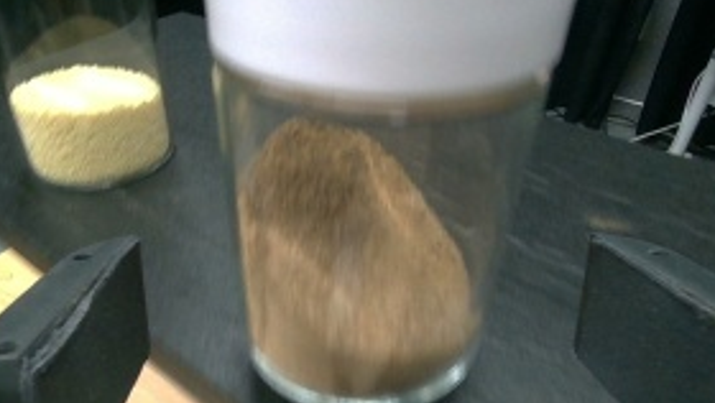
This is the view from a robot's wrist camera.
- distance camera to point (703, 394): 75 millimetres
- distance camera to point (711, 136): 1891 millimetres
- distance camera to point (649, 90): 1905 millimetres
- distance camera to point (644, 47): 1949 millimetres
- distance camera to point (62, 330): 68 millimetres
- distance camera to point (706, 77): 1600 millimetres
